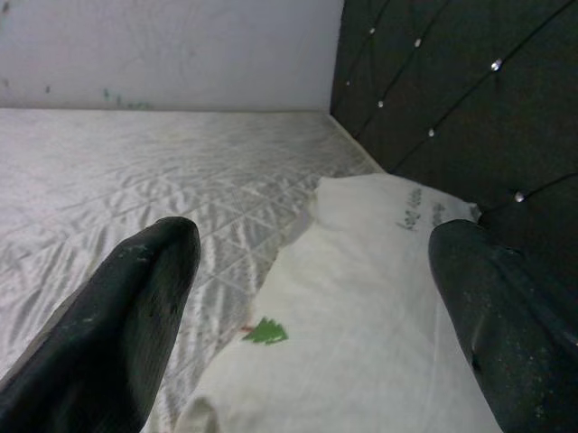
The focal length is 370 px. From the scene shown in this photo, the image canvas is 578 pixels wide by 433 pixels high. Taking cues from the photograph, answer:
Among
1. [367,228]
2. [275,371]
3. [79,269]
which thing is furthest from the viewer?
[79,269]

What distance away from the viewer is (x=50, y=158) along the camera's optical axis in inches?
37.50

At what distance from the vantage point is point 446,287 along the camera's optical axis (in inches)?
3.67

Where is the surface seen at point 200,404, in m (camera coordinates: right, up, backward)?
(-0.091, -0.186, -0.363)

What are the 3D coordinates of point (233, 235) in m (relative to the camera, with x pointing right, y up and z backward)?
(-0.118, -0.041, -0.742)

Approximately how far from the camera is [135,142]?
1.077 metres

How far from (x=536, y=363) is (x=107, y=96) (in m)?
1.466

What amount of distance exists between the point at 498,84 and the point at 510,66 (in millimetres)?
35

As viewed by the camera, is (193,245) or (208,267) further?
(208,267)

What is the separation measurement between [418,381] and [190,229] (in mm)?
320

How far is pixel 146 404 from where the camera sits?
0.074 m

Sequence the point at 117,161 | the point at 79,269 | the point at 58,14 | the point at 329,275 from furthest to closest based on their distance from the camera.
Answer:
the point at 58,14
the point at 117,161
the point at 79,269
the point at 329,275

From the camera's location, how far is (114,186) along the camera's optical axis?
86.2 cm

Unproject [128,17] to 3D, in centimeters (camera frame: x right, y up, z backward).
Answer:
(-52.3, 63.2, -117.6)

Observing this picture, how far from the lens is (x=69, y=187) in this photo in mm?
846

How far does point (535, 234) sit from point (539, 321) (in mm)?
640

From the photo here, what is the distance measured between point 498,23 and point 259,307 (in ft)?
2.065

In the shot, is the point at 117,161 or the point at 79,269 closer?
the point at 79,269

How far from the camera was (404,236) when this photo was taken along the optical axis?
1.649ft

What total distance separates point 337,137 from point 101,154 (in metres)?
0.711

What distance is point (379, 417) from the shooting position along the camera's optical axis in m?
0.325

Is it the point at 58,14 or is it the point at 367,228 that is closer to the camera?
the point at 367,228

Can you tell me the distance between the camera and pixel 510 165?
635 mm
